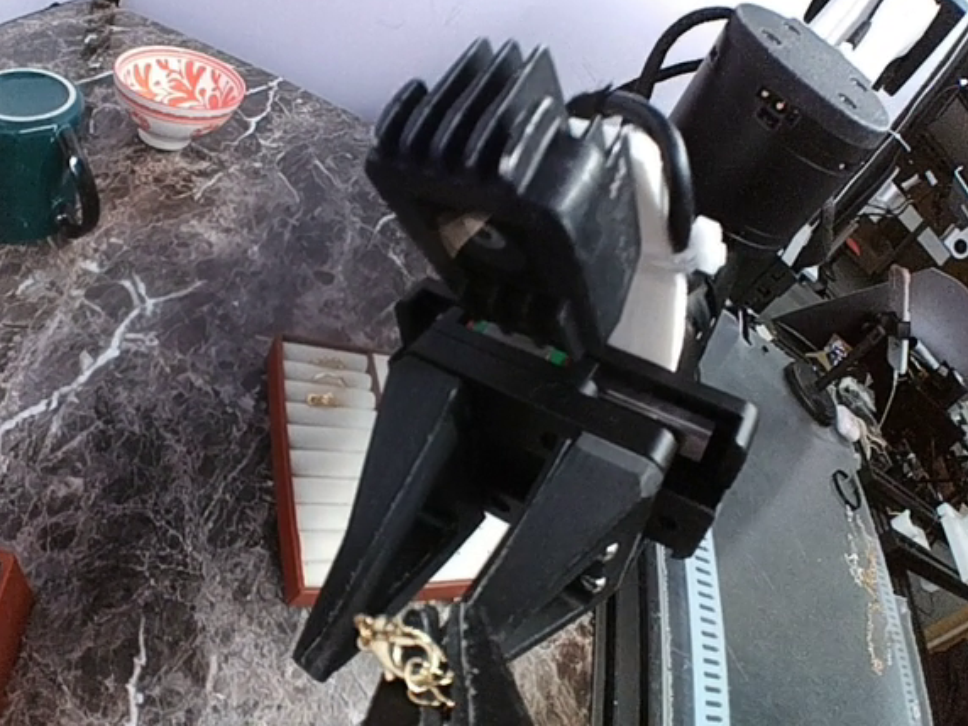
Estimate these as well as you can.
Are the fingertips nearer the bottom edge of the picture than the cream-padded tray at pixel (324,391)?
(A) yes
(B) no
(A)
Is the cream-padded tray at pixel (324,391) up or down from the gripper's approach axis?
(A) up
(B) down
(B)
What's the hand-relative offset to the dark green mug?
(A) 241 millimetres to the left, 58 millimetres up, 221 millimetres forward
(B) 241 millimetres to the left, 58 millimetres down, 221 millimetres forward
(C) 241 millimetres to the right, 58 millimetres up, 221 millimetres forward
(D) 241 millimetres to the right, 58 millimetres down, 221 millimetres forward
(A)
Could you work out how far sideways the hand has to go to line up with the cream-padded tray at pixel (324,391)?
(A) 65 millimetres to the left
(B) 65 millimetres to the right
(A)
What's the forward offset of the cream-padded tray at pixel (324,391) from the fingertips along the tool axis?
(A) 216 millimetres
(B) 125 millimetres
(A)
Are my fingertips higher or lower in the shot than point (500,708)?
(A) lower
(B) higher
(B)
